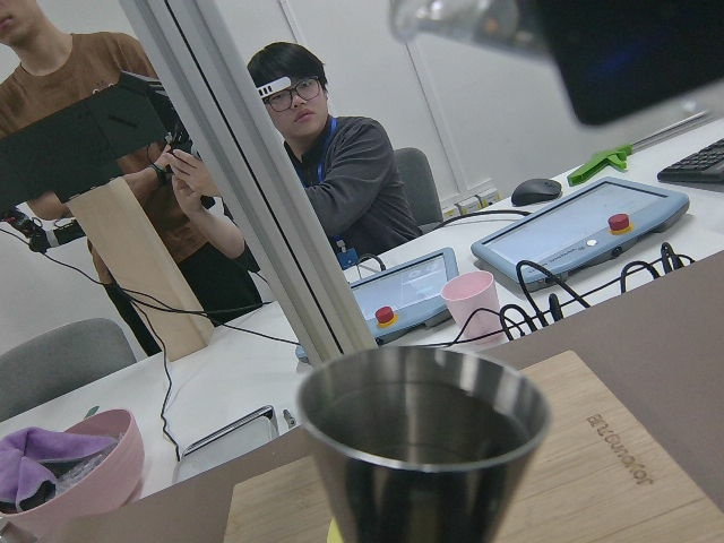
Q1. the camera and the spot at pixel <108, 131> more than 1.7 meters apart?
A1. No.

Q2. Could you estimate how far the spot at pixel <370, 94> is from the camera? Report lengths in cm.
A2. Approximately 225.7 centimeters.

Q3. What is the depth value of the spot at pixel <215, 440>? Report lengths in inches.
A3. Approximately 28.7 inches.

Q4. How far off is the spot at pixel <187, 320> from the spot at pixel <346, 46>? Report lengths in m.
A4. Approximately 1.511 meters.

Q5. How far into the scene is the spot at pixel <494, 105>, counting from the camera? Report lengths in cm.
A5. Approximately 233.0 centimeters.

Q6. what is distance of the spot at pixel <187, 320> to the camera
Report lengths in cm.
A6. Approximately 112.8 centimeters.

